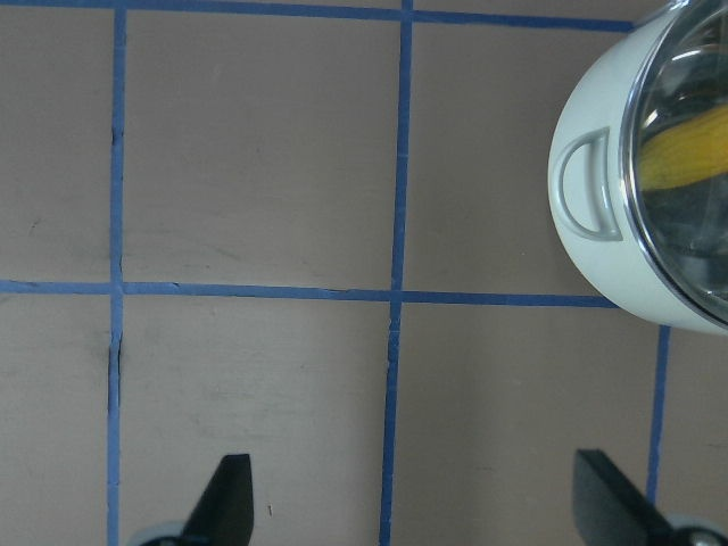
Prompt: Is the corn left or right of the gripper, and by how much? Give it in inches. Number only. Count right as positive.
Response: 8.4

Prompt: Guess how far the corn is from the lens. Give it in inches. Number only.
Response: 14.5

